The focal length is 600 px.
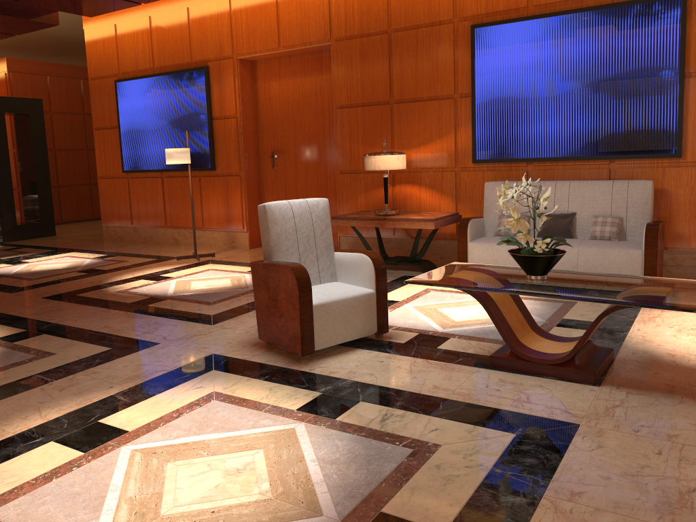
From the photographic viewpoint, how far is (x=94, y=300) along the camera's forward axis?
18.6 ft

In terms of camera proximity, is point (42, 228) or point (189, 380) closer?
point (189, 380)

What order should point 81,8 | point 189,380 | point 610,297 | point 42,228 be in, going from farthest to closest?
point 42,228, point 81,8, point 189,380, point 610,297

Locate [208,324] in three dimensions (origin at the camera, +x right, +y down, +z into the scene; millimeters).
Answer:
(-1084, 680, 4672)

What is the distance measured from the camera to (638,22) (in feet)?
18.2

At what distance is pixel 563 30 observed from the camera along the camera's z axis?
589 centimetres

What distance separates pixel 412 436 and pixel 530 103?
14.5 ft

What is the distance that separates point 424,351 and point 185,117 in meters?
6.18

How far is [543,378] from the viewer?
331cm

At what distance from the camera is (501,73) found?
247 inches

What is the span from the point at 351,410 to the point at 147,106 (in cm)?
743

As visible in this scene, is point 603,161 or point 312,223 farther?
point 603,161

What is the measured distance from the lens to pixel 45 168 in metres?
11.0

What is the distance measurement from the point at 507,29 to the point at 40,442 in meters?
5.51

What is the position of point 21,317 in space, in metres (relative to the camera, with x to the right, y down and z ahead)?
(-2.78, 0.68, 5.13)

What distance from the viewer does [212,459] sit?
2551 millimetres

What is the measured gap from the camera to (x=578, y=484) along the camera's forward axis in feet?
7.38

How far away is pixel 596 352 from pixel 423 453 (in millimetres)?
1506

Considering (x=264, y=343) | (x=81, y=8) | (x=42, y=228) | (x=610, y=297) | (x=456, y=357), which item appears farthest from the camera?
(x=42, y=228)

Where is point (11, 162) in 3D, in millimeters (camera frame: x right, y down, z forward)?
(-7040, -1550, 12590)

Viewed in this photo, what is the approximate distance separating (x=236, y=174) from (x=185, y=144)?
100cm

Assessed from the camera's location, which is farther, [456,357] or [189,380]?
[456,357]

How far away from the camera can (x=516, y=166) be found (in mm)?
6380
